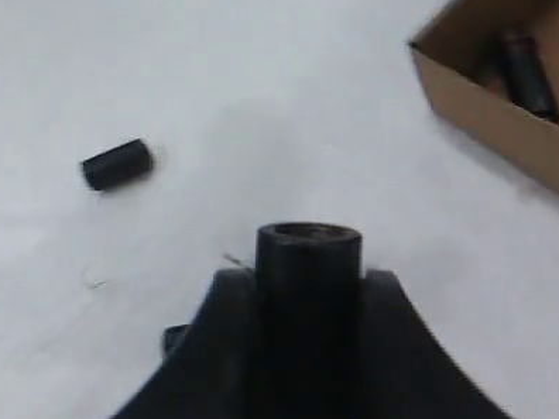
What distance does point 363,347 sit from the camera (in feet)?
0.316

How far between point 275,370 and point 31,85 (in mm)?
322

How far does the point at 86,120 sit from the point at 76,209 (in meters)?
0.051

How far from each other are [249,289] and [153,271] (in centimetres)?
21.5

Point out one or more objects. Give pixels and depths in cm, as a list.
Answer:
- sleeve (308, 253): 10.8 cm

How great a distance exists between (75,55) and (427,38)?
0.207m

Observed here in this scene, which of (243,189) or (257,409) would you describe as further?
(243,189)

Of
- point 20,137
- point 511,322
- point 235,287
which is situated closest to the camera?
point 235,287

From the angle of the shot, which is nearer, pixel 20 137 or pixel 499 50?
pixel 499 50

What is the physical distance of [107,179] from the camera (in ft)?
1.106

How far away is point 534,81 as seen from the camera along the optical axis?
0.283 m

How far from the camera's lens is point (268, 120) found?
12.95 inches

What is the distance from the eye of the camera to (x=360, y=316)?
0.102 meters

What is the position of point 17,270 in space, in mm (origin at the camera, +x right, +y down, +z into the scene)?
(-124, 28, 339)

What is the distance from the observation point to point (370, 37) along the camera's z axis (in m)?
0.329

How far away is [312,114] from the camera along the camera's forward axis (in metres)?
0.323

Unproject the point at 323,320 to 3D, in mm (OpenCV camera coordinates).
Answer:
(7, 17, 110)

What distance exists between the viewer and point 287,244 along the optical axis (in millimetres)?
109
